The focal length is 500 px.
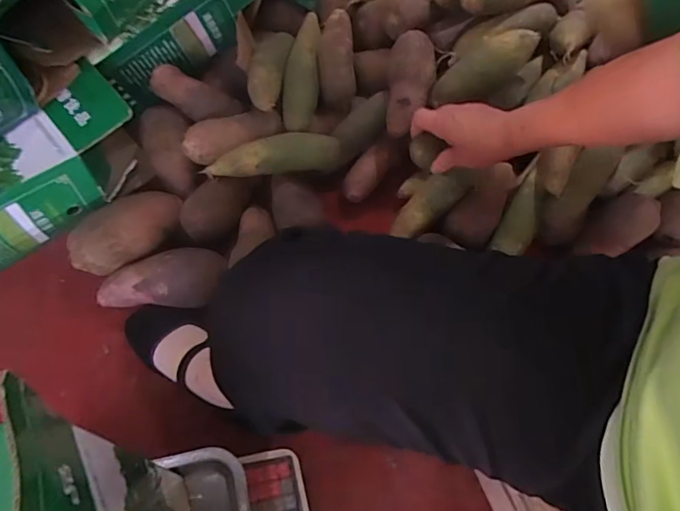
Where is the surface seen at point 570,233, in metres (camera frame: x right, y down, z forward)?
(0.356, -0.035, 0.771)

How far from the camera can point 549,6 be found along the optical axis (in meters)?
0.81

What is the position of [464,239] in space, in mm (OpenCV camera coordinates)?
(183, -23, 732)

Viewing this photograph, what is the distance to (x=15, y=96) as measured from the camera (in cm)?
62.9

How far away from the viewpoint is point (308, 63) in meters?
0.81

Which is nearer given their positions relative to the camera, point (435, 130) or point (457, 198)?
point (435, 130)

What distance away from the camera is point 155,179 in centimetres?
78.7

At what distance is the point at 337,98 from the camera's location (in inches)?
32.39

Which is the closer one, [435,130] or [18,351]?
[435,130]

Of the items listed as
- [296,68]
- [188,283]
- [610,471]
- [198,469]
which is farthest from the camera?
[296,68]

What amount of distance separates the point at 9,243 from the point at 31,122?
16.8 cm

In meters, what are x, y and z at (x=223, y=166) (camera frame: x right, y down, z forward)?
(-0.170, -0.130, 0.726)

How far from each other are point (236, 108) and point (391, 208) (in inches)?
12.08

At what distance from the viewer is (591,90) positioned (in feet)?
1.36

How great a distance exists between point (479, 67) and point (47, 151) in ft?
2.02

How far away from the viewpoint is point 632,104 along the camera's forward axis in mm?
400

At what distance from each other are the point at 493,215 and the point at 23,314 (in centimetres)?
68.9

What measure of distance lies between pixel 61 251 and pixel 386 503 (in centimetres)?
58.3

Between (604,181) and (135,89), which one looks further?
(135,89)

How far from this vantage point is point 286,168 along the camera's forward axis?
73.3 centimetres

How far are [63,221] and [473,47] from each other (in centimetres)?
64.8

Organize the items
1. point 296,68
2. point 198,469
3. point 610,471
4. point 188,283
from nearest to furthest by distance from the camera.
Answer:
point 610,471 → point 198,469 → point 188,283 → point 296,68

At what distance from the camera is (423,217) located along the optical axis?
733 mm
